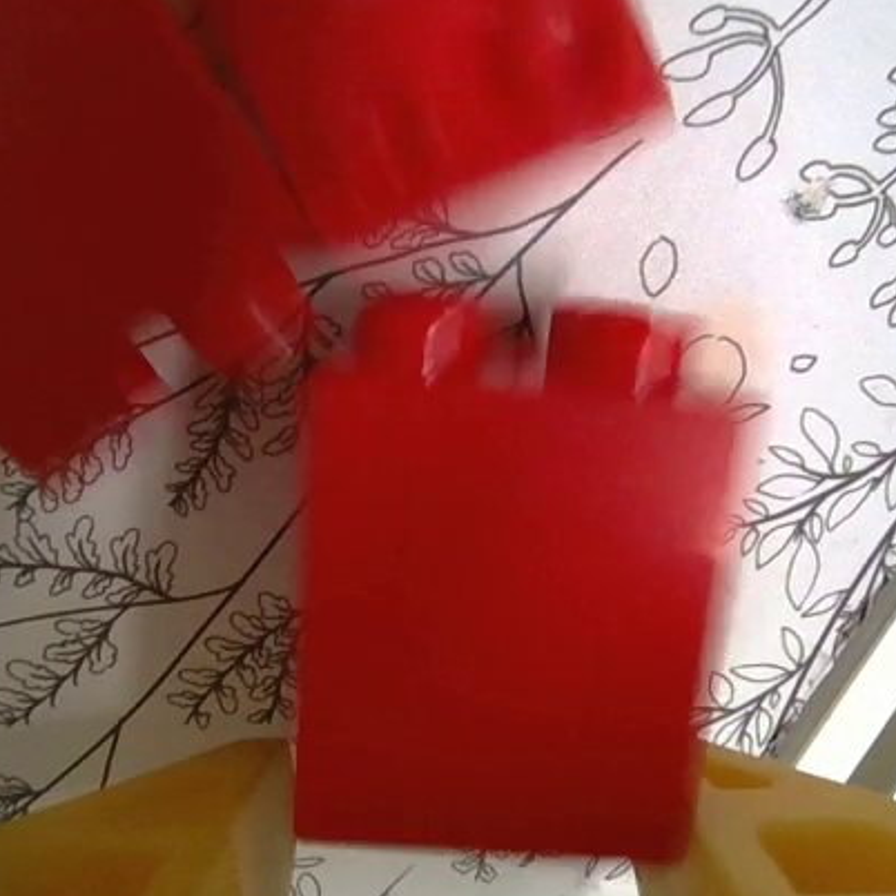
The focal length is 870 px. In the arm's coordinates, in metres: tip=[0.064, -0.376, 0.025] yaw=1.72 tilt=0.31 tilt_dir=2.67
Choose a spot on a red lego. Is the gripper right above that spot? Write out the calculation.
Red lego: pixel (507, 593)
Where the gripper would land: (463, 776)
Offset right in the image ≈ 0.001 m
Offset up in the image ≈ 0.027 m
Image right, in the arm's axes = (cos(yaw), sin(yaw)) = (cos(1.72), sin(1.72)) = (-0.149, 0.989)
Image up, in the arm's axes = (-sin(yaw), cos(yaw)) = (-0.989, -0.149)
Move = offset right × image right + offset up × image up = 0.001 × (-0.149, 0.989) + 0.027 × (-0.989, -0.149) = (-0.027, -0.003) m
Target = tip + move = (0.064, -0.376) + (-0.027, -0.003) = (0.037, -0.379) m
Length of the move = √((-0.027)² + (-0.003)²) = 0.027 m
Lined up (within 0.02 m)? 0.027 ≥ 0.02, so no
